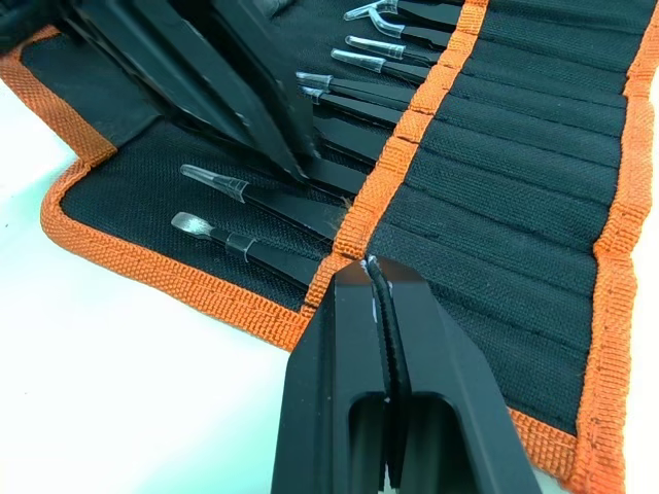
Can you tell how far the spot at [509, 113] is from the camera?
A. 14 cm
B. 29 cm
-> A.
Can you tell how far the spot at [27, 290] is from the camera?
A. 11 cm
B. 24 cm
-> A.
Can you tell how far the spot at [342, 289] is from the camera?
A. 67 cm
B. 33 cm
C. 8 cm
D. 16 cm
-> C.
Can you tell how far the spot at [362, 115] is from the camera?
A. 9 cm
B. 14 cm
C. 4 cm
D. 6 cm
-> B.
